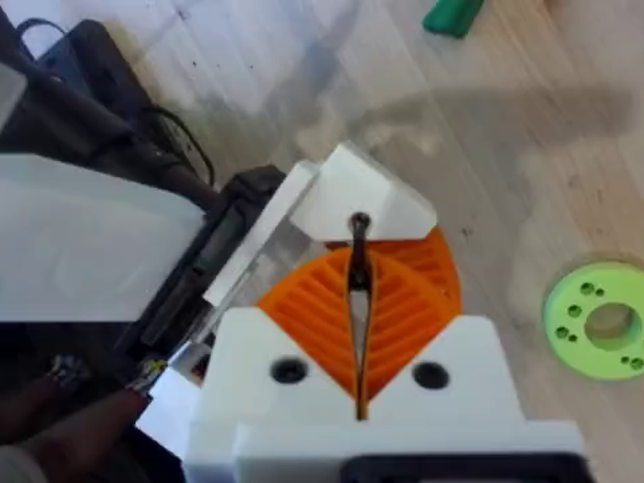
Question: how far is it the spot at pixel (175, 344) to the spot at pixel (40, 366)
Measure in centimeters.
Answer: 177.5 cm

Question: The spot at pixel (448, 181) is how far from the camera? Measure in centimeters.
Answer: 36.7 cm

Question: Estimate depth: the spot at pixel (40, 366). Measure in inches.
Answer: 68.0 in

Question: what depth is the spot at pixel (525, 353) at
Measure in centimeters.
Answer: 38.7 cm

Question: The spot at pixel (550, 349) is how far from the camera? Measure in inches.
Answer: 15.0 in

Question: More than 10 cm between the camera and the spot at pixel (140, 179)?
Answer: yes

